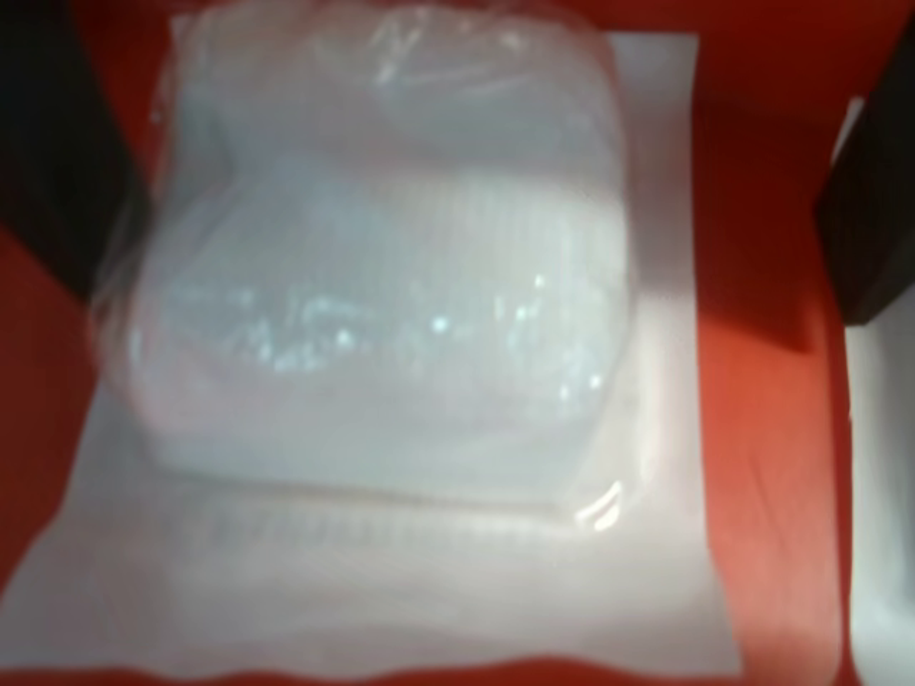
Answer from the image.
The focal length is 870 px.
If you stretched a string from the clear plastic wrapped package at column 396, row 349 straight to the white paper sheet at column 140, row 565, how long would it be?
1.5 inches

